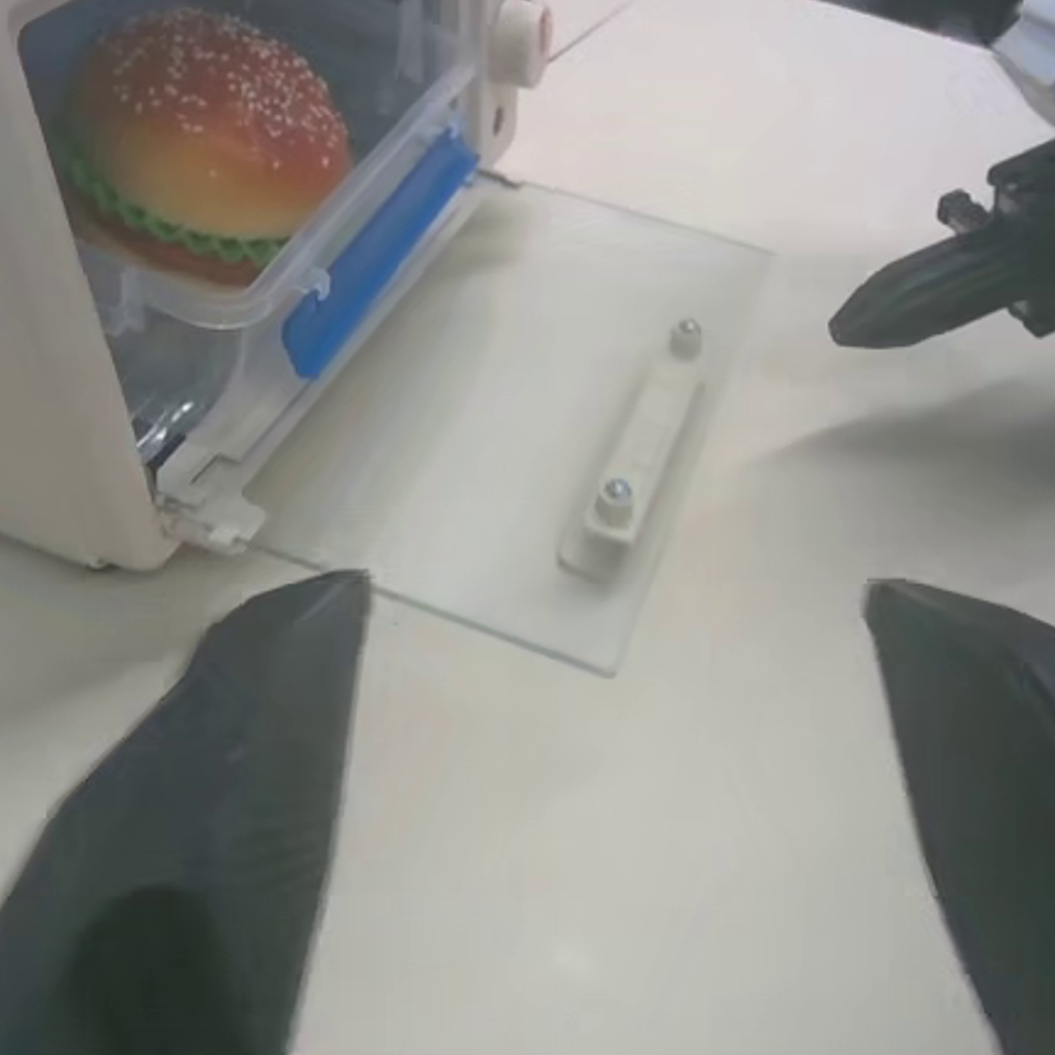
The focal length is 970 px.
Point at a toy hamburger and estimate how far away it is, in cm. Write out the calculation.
Position in the image: (203, 135)
Edges: (94, 48), (294, 227)
Size in pixels = sqrt((294 - 94)^2 + (227 - 48)^2) = 268 px
Physical size: about 7.0 cm
Distance = focal length * physical size / size in pixels = 970 * 7.0 / 268 = 25.3 cm
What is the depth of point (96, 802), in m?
0.063
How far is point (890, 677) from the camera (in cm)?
9.6
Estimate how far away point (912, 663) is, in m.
0.091
